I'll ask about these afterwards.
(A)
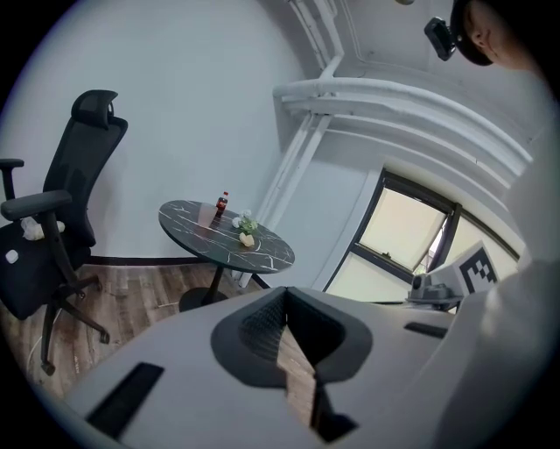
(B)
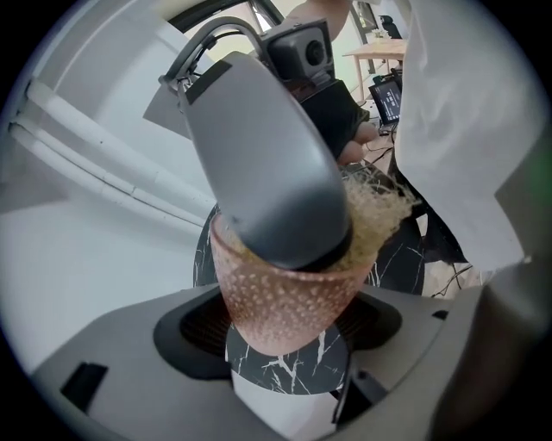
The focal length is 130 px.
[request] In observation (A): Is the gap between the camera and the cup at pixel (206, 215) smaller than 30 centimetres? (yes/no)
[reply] No
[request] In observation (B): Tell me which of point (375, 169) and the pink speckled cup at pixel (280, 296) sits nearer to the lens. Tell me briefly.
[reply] Should be the pink speckled cup at pixel (280, 296).
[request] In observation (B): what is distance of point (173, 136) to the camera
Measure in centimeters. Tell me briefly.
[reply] Around 51.6 centimetres.
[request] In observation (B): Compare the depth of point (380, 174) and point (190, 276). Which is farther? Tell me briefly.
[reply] Point (190, 276) is further.
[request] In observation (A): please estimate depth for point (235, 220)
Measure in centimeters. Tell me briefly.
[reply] Maybe 74.2 centimetres.
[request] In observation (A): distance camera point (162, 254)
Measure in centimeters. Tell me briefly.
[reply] The camera is 93.0 centimetres from point (162, 254).
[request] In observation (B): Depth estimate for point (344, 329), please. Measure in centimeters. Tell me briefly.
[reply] The camera is 6.5 centimetres from point (344, 329).
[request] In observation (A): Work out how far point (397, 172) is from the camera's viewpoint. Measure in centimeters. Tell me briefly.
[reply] Close to 101.4 centimetres.
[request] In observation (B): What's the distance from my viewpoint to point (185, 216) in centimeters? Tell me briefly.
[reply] Roughly 63.0 centimetres.
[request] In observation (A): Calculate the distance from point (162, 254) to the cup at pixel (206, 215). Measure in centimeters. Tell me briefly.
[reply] The distance is about 89.4 centimetres.
